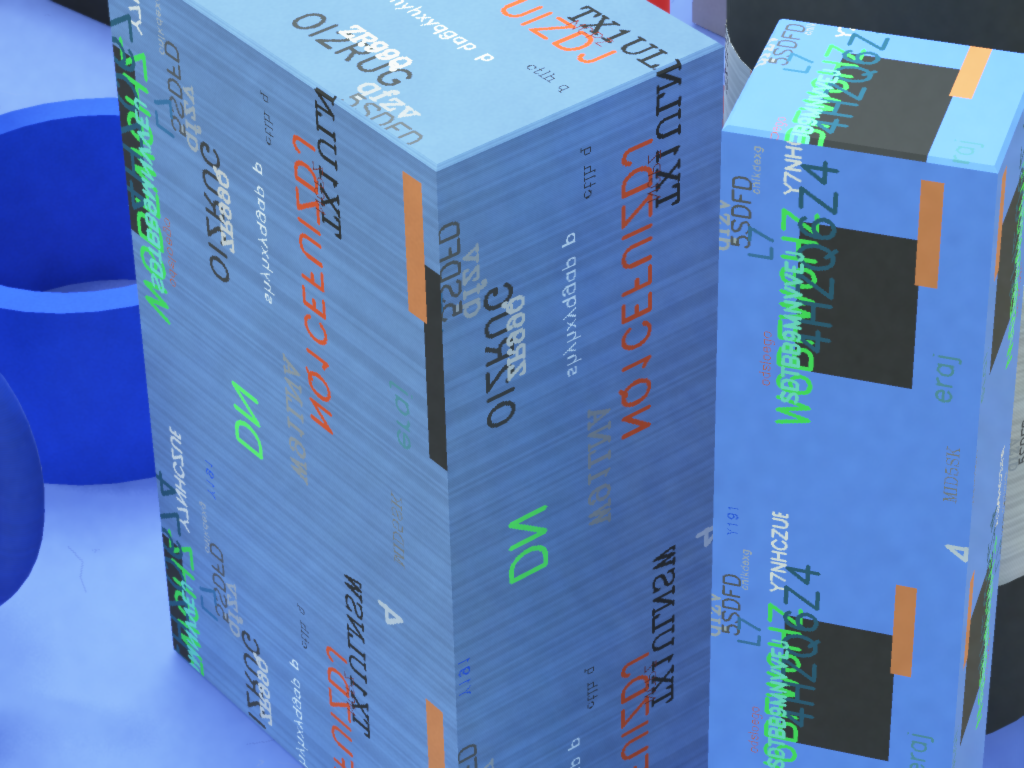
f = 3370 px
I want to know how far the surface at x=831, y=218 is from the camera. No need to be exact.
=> It's roughly 21 in from the lens.
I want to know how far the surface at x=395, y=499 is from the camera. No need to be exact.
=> It's roughly 24 in from the lens.
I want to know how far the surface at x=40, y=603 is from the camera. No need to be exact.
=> It's roughly 29 in from the lens.
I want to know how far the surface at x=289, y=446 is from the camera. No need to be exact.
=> It's roughly 25 in from the lens.
